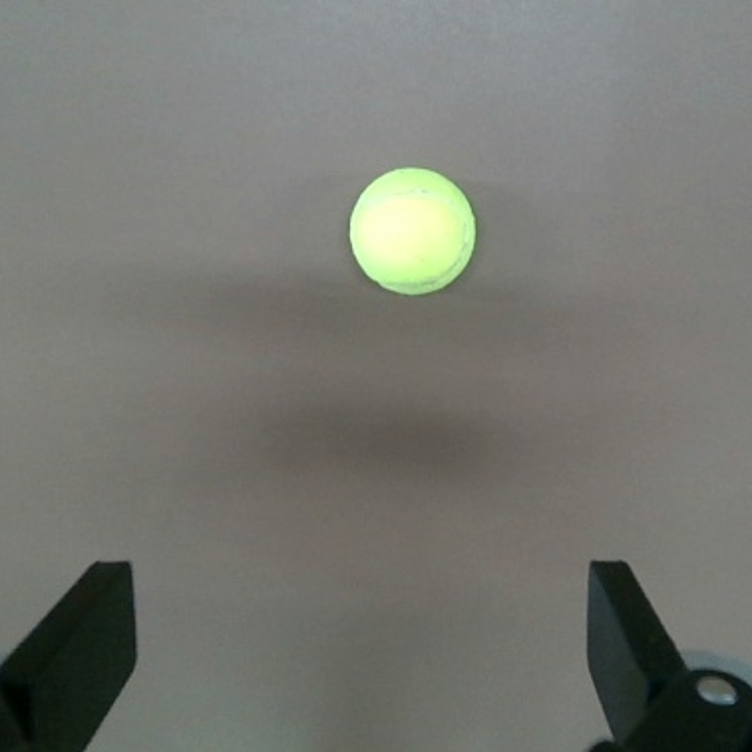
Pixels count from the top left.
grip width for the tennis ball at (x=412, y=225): 6 cm
